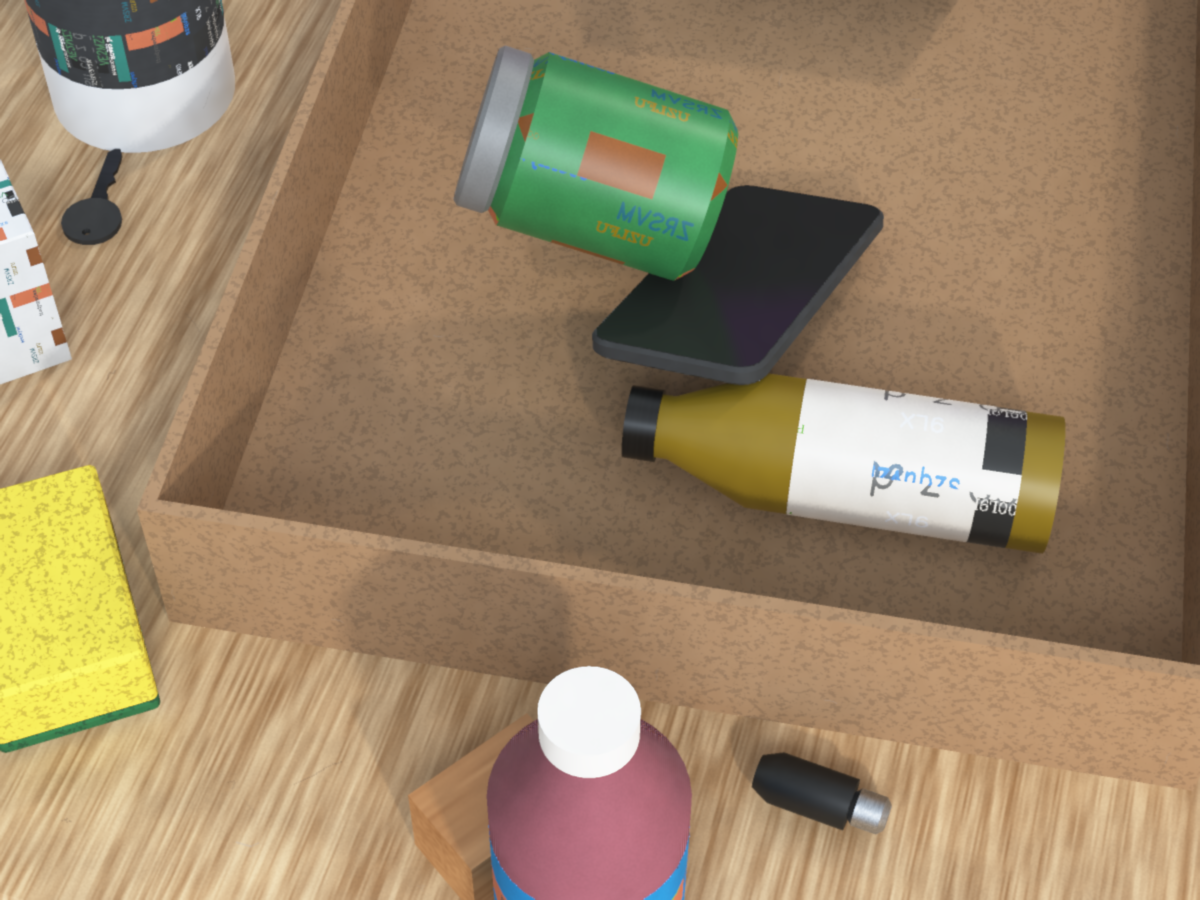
<question>Please report the distance between the lens and the jar at <598, 162>. No need to be exact.</question>
<answer>84 centimeters</answer>
<question>What's the 3D distance the bottle at <589, 799> to the plug at <819, 793>? No need to be exact.</question>
<answer>17 centimeters</answer>
<question>What's the camera's distance to point <834, 178>? No need to be exact.</question>
<answer>98 centimeters</answer>
<question>How much more distant from the viewpoint is the plug at <819, 793> than the bottle at <589, 799>? No need to be exact.</question>
<answer>14 centimeters</answer>
<question>In this picture, how far from the camera is point <1183, 16>? No need to be exact.</question>
<answer>105 centimeters</answer>
